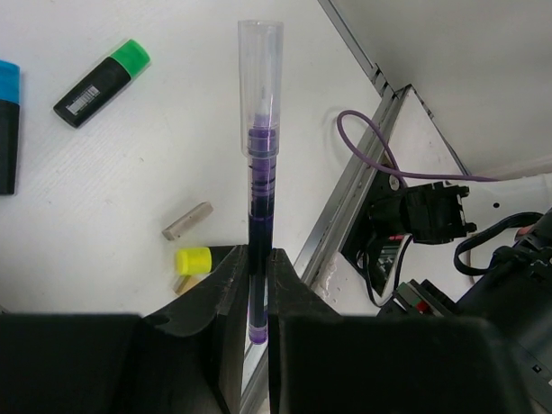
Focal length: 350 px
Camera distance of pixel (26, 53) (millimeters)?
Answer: 294
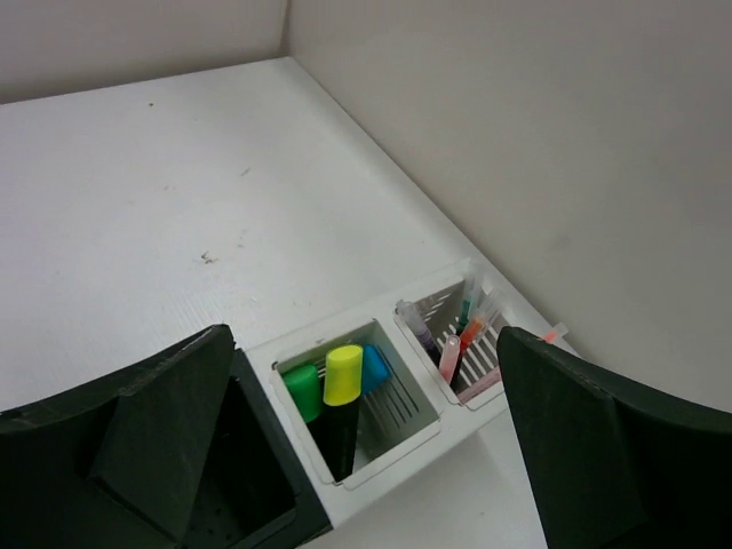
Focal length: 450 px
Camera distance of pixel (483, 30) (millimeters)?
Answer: 431
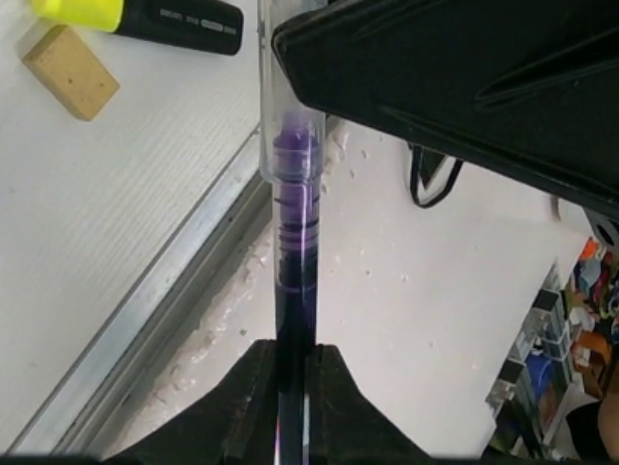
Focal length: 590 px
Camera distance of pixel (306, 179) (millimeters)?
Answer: 116
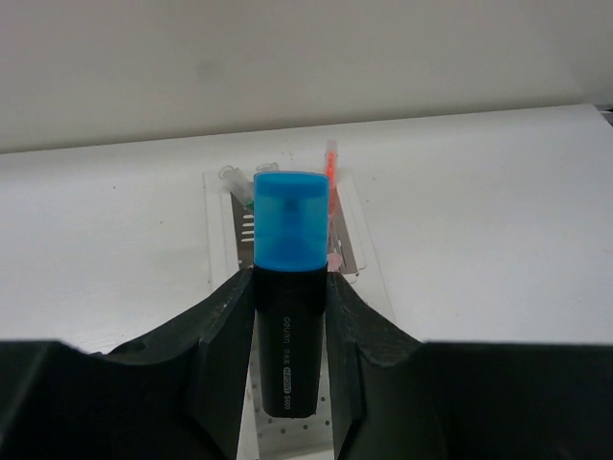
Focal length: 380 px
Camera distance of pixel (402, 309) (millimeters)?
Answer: 371
